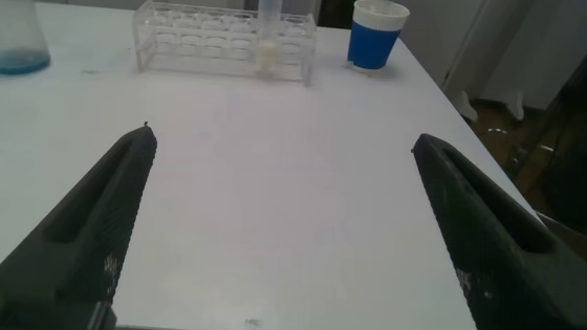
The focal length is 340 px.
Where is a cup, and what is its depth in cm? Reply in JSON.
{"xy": [381, 16], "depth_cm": 45.4}
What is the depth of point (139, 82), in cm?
44.7
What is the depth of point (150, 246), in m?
0.260
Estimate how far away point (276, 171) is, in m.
0.337
